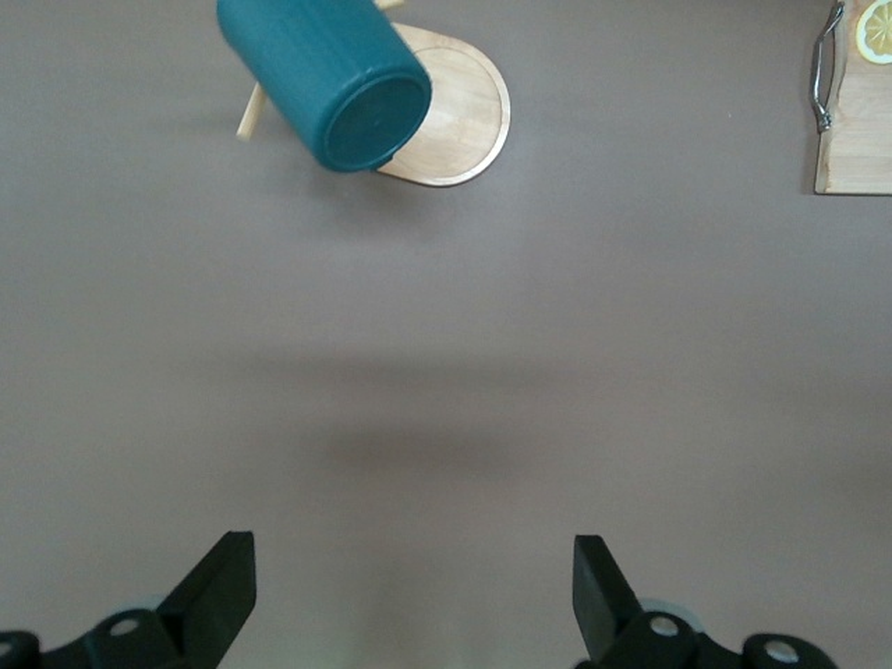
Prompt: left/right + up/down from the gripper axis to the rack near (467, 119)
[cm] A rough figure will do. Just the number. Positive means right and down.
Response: (3, -24)

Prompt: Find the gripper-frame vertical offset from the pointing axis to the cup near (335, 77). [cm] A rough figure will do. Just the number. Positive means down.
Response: -18

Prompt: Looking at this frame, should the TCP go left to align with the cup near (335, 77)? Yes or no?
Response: yes

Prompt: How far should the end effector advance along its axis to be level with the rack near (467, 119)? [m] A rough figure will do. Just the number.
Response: 0.38

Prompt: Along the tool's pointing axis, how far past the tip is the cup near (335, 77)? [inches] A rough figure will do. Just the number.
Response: 4

